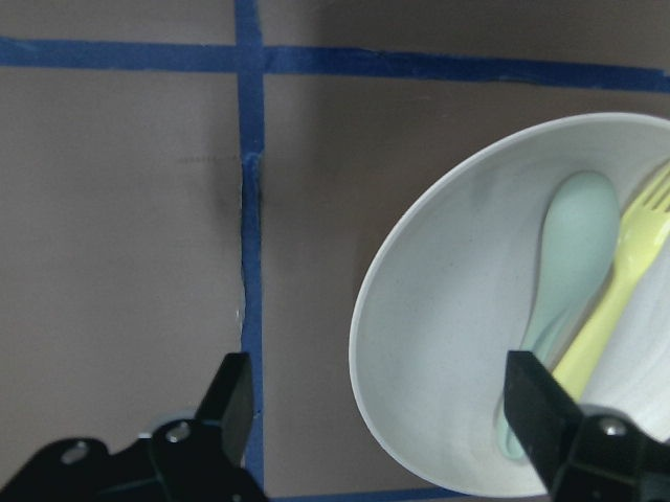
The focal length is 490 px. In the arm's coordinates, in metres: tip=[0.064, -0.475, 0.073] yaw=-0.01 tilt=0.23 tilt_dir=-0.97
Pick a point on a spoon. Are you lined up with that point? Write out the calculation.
Spoon: pixel (580, 230)
Where the gripper would land: (358, 301)
Error right in the picture ≈ 0.101 m
Error up in the picture ≈ 0.020 m
Picture right, in the arm's axes = (cos(yaw), sin(yaw)) = (cos(-0.01), sin(-0.01)) = (1.000, -0.010)
Picture up, in the arm's axes = (-sin(yaw), cos(yaw)) = (0.010, 1.000)
Move = error right · picture right + error up · picture up = 0.101 · (1.000, -0.010) + 0.020 · (0.010, 1.000) = (0.101, 0.019) m
Goal = tip + move = (0.064, -0.475) + (0.101, 0.019) = (0.165, -0.456) m
Distance to move = √(0.101² + 0.019²) = 0.103 m
Lined up (within 0.02 m)? 0.103 ≥ 0.02, so no
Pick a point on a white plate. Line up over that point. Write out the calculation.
White plate: pixel (445, 302)
Where the gripper would land: (358, 301)
Error right in the picture ≈ 0.047 m
Error up in the picture ≈ -0.021 m
Picture right, in the arm's axes = (cos(yaw), sin(yaw)) = (cos(-0.01), sin(-0.01)) = (1.000, -0.010)
Picture up, in the arm's axes = (-sin(yaw), cos(yaw)) = (0.010, 1.000)
Move = error right · picture right + error up · picture up = 0.047 · (1.000, -0.010) + (-0.021) · (0.010, 1.000) = (0.047, -0.021) m
Goal = tip + move = (0.064, -0.475) + (0.047, -0.021) = (0.111, -0.496) m
Distance to move = √(0.047² + (-0.021)²) = 0.051 m
Lined up to begin with (within 0.02 m)? 0.051 ≥ 0.02, so no
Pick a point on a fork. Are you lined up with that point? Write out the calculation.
Fork: pixel (645, 220)
Where the gripper would land: (358, 301)
Error right in the picture ≈ 0.136 m
Error up in the picture ≈ 0.020 m
Picture right, in the arm's axes = (cos(yaw), sin(yaw)) = (cos(-0.01), sin(-0.01)) = (1.000, -0.010)
Picture up, in the arm's axes = (-sin(yaw), cos(yaw)) = (0.010, 1.000)
Move = error right · picture right + error up · picture up = 0.136 · (1.000, -0.010) + 0.020 · (0.010, 1.000) = (0.136, 0.019) m
Goal = tip + move = (0.064, -0.475) + (0.136, 0.019) = (0.200, -0.456) m
Distance to move = √(0.136² + 0.019²) = 0.137 m
Lined up (within 0.02 m)? 0.137 ≥ 0.02, so no
